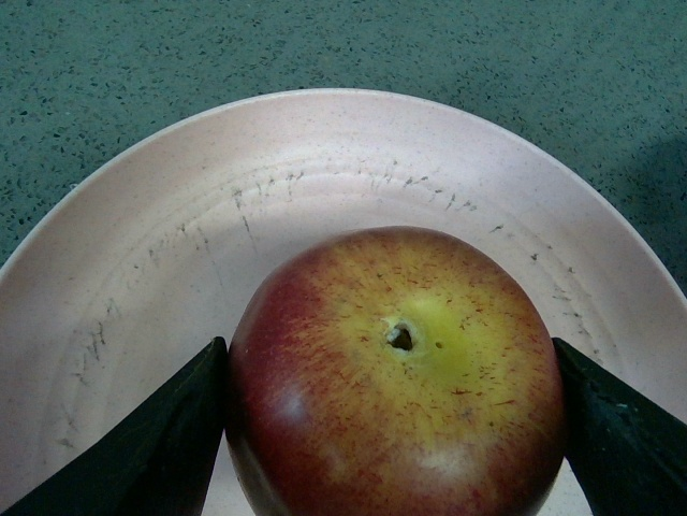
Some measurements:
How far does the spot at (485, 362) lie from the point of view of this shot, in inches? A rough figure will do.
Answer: About 3 inches
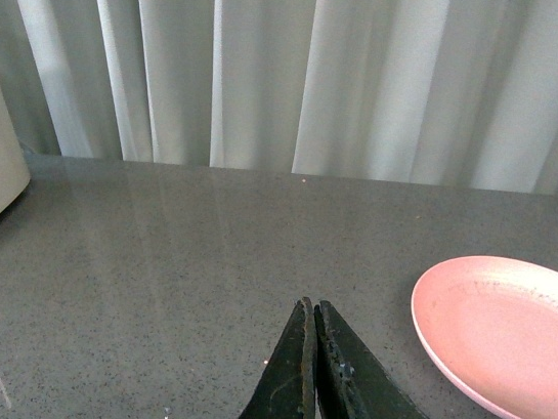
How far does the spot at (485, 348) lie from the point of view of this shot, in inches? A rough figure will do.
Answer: About 15 inches
